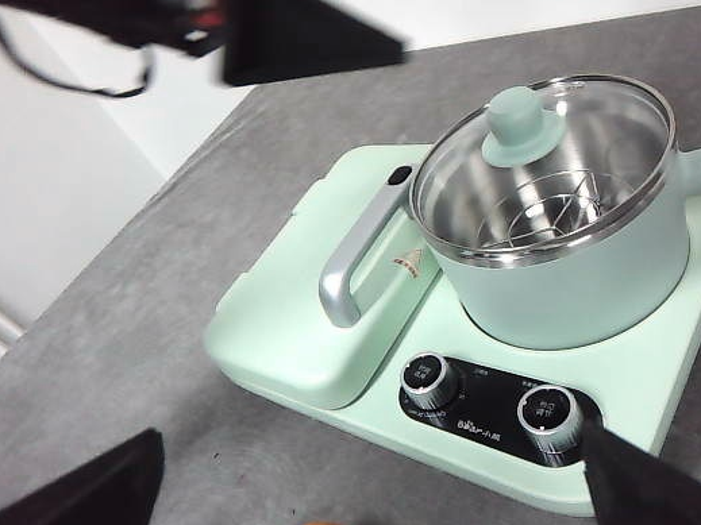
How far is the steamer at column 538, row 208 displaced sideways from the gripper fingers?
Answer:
From here, 0.105 meters right.
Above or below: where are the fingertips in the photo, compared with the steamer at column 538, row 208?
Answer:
In the photo, the fingertips are below the steamer at column 538, row 208.
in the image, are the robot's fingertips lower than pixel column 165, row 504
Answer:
No.
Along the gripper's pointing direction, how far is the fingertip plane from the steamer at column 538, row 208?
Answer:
0.279 meters from the fingertips.
